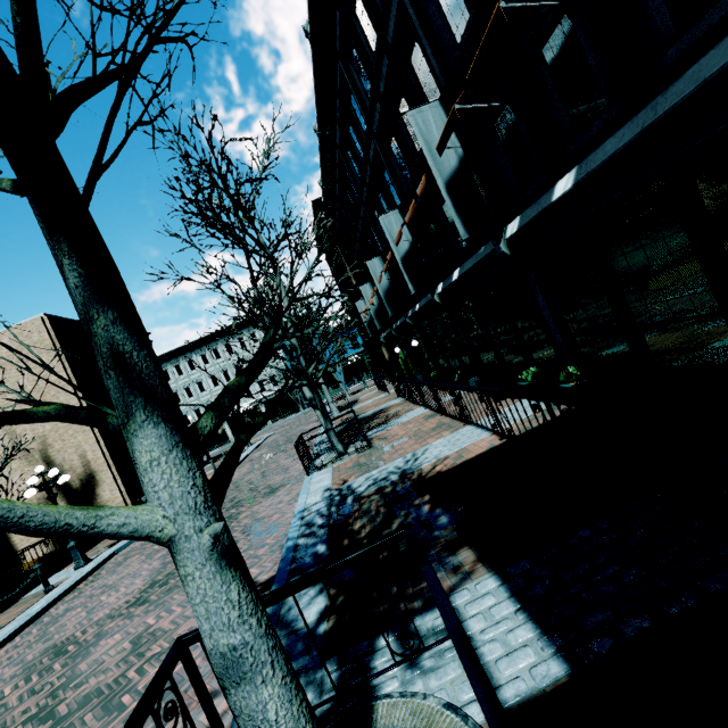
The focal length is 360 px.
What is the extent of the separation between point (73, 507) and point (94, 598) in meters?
10.3

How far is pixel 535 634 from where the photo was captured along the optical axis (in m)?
2.77

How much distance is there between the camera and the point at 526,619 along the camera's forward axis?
115 inches

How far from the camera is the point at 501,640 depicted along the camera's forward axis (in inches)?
112

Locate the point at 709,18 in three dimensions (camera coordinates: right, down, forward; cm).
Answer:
(328, -328, 346)

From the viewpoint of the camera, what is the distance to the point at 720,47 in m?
3.29

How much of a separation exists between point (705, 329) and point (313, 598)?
242 inches

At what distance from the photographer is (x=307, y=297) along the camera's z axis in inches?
113

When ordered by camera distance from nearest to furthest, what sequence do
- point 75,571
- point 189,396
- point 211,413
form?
point 211,413 → point 75,571 → point 189,396

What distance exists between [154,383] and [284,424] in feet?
118

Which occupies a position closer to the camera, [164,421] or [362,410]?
[164,421]

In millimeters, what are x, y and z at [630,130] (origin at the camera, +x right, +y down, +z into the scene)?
(3132, -2744, 4273)

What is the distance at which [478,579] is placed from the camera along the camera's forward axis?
359 centimetres

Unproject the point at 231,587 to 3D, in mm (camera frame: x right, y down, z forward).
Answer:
(-666, 1123, 1829)

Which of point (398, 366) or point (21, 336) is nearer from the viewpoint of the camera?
point (21, 336)

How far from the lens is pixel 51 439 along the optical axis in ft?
63.3

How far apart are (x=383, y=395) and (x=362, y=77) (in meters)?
15.7

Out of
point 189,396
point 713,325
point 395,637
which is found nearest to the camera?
point 395,637

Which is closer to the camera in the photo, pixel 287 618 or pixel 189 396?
pixel 287 618

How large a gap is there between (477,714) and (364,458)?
762 centimetres

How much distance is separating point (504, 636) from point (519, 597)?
40 centimetres

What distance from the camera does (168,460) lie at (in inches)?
72.4

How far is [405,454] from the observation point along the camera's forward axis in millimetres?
8734
